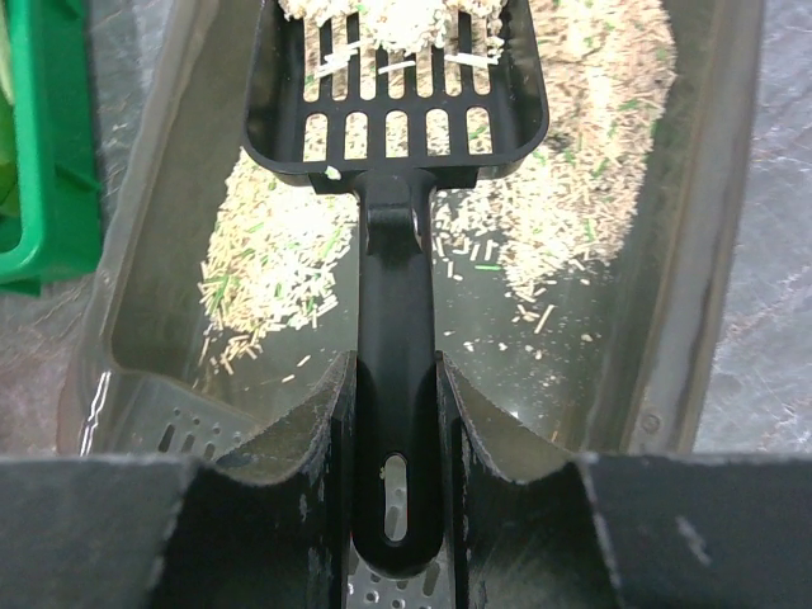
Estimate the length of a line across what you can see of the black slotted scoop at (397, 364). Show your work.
Real size ≈ 13.8 cm
Edge pixels: (397, 98), (397, 575)
Size in the image = 575 - 98 = 477 px
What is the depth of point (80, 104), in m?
0.309
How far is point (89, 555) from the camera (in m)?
0.030
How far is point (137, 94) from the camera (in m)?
0.322
